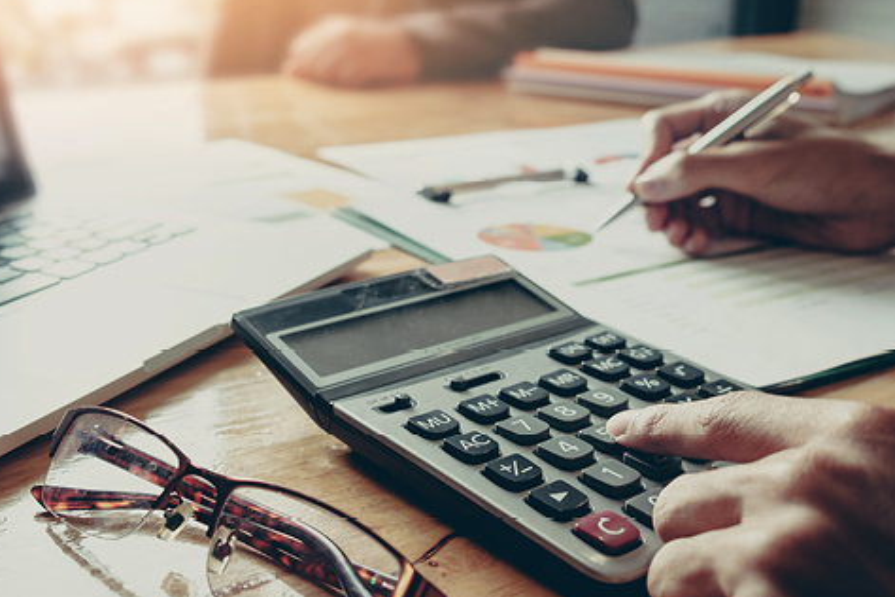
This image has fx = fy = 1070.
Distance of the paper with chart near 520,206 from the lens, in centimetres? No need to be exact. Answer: 53cm
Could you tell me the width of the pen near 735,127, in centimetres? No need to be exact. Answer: 1cm
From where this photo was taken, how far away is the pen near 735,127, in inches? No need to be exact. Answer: 19in
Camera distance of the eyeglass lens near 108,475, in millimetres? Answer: 296mm
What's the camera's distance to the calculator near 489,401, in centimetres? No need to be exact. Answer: 31cm
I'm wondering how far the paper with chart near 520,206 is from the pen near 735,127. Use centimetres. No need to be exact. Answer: 11cm
